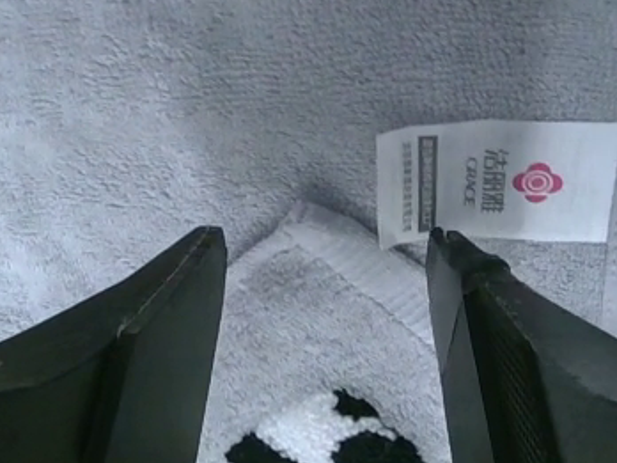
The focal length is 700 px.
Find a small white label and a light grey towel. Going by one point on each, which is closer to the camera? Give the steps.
Small white label: pixel (536, 181), depth ≈ 14.8 cm
Light grey towel: pixel (323, 417), depth ≈ 18.8 cm
Comparison: 14.8 < 18.8
Answer: small white label
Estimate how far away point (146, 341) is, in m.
0.089
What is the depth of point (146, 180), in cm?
17.1
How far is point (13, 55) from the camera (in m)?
0.159
